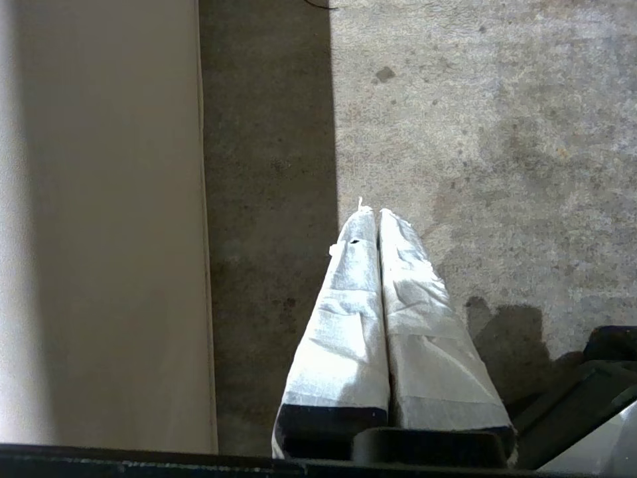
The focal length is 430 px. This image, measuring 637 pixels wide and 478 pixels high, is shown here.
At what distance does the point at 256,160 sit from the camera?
0.58 meters

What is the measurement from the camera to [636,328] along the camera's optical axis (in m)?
0.53

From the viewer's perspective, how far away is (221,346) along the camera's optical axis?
23.33 inches

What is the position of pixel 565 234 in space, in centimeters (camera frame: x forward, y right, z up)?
(55.0, 32.6, 0.5)

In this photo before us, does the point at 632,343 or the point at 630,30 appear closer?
the point at 632,343

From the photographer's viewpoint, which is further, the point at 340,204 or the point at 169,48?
the point at 340,204

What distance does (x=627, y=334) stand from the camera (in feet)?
1.68

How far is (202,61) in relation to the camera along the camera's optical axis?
0.59 metres

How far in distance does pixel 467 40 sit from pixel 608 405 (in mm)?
457

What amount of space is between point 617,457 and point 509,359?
0.822ft

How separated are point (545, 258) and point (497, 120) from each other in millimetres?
193

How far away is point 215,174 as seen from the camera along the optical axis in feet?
1.93

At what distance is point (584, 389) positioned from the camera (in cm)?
35.2

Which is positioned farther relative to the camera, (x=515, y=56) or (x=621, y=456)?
(x=515, y=56)

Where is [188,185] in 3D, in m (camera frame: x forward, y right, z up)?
(0.360, -0.107, 0.044)

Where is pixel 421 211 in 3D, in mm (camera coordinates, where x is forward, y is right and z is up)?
(566, 138, 36)

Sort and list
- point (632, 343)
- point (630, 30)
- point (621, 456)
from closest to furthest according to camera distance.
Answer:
point (621, 456) < point (632, 343) < point (630, 30)

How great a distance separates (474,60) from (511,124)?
9.7 cm

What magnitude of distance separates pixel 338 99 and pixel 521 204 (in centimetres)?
27.8

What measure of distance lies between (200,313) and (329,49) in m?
0.39

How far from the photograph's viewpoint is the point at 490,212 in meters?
0.56

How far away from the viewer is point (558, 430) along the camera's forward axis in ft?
1.12

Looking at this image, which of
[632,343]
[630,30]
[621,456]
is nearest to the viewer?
[621,456]
